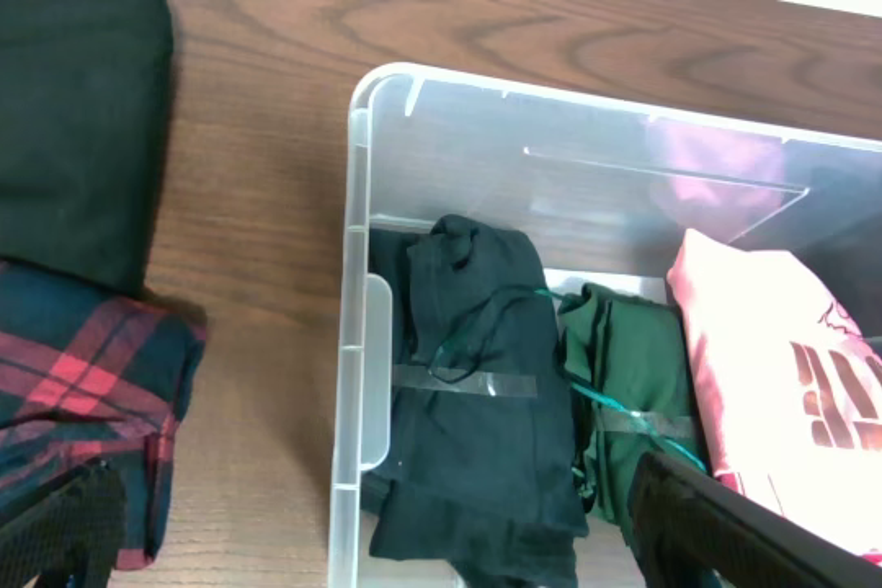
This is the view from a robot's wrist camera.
How far is the black garment at <5, 131> from the end effector fingertips?
It's 303mm.

In order to align with the green garment at <621, 350>, should the arm translate left or right?
Right, as far as I can tell.

The plaid at <15, 373>: still ahead of the fingertips after they advance 300mm in the direction they face?
No.

Distance, please: fingertips to the pink garment at <789, 373>.
332mm away.

